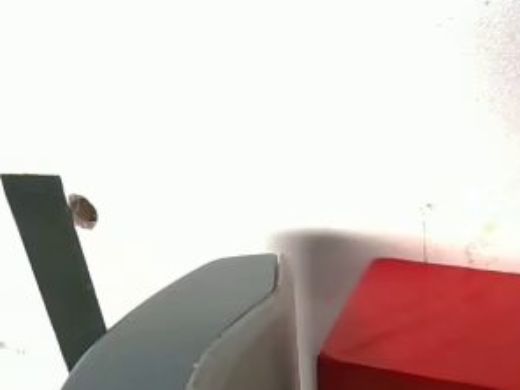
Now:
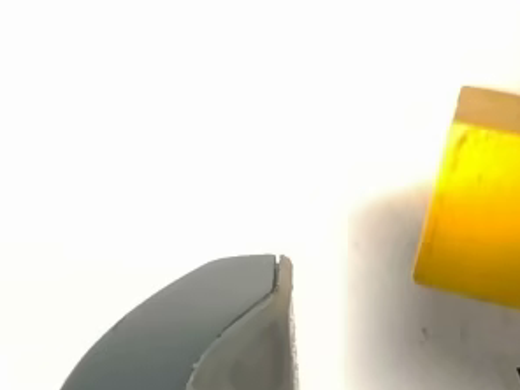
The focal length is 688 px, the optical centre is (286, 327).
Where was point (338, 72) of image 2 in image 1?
out of view
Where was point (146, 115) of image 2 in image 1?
out of view
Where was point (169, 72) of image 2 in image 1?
out of view
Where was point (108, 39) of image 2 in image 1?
out of view
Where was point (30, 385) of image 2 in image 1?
[9, 136]
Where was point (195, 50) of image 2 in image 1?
out of view
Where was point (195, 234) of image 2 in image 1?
out of view
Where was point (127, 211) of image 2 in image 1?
out of view
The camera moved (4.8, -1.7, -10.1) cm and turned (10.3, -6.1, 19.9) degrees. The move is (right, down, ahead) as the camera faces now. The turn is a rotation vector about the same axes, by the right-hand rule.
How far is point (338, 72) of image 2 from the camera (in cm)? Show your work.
Same point in image 1: out of view, so can't triangulate
Depth by eye ≈ 18.8 cm
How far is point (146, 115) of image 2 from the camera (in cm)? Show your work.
Same point in image 1: out of view, so can't triangulate
Depth by eye ≈ 21.0 cm
